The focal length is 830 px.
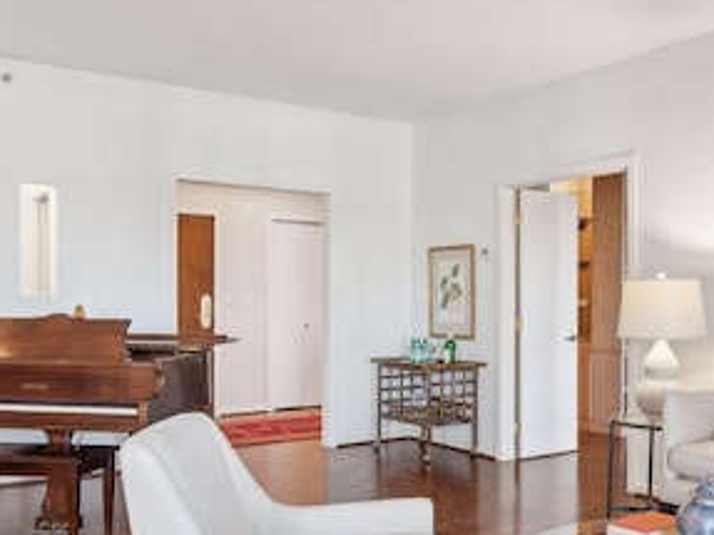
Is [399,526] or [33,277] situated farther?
[33,277]

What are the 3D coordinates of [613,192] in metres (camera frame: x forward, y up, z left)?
(7.14, 0.66, -2.28)

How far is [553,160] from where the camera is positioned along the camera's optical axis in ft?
18.6

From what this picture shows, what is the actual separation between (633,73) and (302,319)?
16.1 ft

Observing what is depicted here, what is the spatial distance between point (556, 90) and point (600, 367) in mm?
2714

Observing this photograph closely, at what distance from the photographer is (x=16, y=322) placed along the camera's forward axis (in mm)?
4483

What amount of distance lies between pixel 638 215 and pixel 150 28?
3.06 metres

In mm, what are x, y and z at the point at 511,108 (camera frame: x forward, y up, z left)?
(6098, 1175, -1160)

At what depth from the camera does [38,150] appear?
577cm

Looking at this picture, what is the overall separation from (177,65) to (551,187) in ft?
9.61

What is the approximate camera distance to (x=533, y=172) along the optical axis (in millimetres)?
5852

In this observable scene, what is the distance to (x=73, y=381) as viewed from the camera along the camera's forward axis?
4046mm

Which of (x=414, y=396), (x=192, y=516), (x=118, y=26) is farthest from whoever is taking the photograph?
(x=414, y=396)

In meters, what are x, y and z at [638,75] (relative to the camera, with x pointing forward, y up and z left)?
(5.04, 1.19, -1.76)

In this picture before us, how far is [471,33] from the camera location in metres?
4.77

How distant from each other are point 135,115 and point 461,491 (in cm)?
342

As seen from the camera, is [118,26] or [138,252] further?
[138,252]

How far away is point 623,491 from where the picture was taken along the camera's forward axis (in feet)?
16.1

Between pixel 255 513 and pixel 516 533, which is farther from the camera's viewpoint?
pixel 516 533

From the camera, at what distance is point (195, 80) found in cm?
608

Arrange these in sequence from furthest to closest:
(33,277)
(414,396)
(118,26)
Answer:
(414,396)
(33,277)
(118,26)

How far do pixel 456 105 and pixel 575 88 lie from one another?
47.4 inches

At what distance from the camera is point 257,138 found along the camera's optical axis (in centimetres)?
656
